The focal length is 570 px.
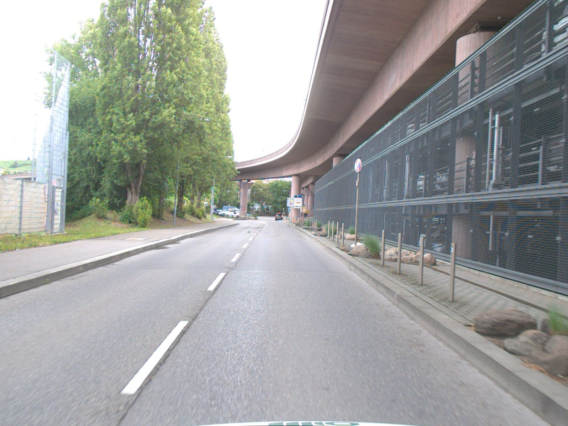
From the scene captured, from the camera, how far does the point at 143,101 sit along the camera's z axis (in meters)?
36.5

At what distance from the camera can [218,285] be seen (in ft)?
38.3

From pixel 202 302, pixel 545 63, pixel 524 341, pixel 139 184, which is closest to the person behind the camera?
pixel 524 341

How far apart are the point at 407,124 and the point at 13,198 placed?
16.3m

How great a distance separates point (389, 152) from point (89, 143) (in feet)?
72.4

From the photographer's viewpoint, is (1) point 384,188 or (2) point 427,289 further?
(1) point 384,188

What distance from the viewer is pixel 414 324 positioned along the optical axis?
7960 millimetres

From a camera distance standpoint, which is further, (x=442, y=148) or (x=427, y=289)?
(x=442, y=148)

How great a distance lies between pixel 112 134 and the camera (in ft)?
124

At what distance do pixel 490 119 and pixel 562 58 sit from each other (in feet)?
12.4

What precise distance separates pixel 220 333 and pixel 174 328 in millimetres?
707

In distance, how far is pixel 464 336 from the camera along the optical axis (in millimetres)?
6427

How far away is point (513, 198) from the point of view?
43.8 feet

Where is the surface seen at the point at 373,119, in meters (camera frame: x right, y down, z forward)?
(6.45, -6.42, 40.99)

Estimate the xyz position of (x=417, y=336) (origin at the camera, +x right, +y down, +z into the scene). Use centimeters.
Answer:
(166, 146, 712)

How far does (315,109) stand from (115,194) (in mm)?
21275

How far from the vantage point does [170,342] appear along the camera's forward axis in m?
6.59

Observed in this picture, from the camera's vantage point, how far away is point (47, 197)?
81.0ft

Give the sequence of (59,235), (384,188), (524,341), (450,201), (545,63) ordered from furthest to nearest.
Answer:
1. (384,188)
2. (59,235)
3. (450,201)
4. (545,63)
5. (524,341)

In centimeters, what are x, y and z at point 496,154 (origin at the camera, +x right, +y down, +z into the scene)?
(543, -141, 1463)

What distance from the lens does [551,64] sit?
38.7 ft

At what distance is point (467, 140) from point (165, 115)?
21619 mm

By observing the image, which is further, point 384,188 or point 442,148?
point 384,188
